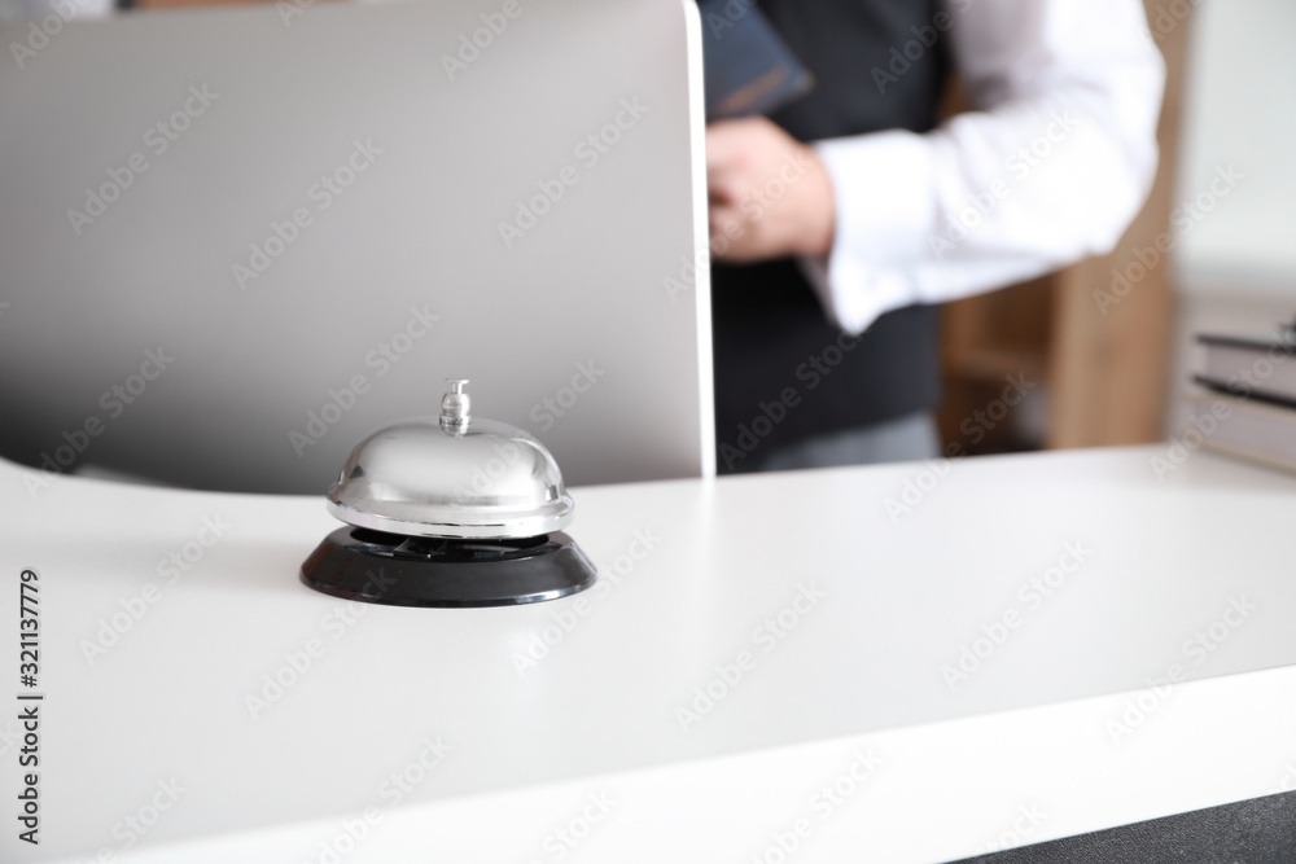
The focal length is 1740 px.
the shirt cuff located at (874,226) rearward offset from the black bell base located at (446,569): 17.9 in
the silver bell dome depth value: 19.2 in
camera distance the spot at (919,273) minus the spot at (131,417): 12.1 in
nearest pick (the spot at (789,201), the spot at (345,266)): the spot at (345,266)
